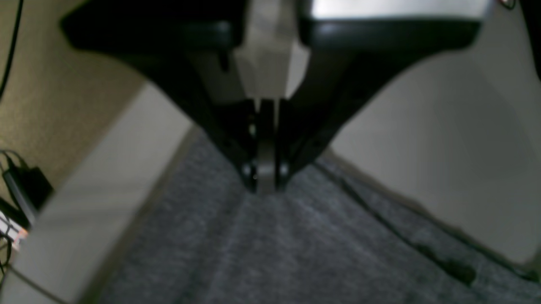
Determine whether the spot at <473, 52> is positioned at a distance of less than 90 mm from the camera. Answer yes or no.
No.
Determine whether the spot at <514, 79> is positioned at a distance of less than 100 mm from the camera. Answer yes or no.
No.
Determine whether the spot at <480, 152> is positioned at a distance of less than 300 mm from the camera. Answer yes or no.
Yes.
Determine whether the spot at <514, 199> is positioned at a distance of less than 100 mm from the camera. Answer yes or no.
No.
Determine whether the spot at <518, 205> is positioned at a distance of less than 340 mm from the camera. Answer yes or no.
Yes.
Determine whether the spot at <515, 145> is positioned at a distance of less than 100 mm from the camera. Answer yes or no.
No.
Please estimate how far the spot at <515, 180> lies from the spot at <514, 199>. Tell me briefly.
Straight-line distance, the spot at <515, 180> to the spot at <514, 199>: 15 mm.
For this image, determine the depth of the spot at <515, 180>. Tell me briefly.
The camera sees the spot at <515, 180> at a depth of 168 mm.
